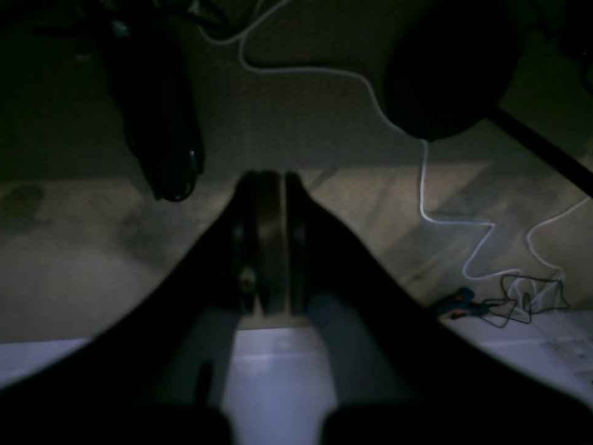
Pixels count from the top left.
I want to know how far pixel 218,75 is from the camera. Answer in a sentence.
Along the camera's viewing axis, pixel 218,75 is 0.291 meters out.
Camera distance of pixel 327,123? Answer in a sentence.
The range from the camera to pixel 327,123 is 0.334 meters.
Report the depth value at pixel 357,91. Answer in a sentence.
From the viewpoint of this photo, pixel 357,91 is 0.317 meters away.
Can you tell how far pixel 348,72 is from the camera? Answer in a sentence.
Pixel 348,72 has a depth from the camera of 0.306 meters.
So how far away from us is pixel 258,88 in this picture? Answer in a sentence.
The photo places pixel 258,88 at a depth of 0.302 meters.
